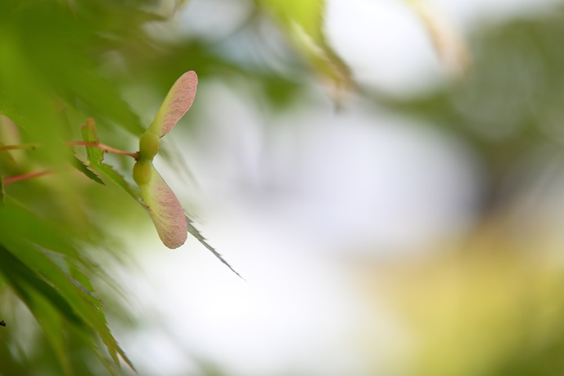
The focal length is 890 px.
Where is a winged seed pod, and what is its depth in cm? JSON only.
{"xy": [150, 175], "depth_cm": 16.3}
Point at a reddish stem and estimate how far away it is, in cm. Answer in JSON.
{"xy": [103, 147], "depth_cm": 16.2}
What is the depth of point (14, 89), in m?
0.160
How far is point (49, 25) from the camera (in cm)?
20.8
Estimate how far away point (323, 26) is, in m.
0.195
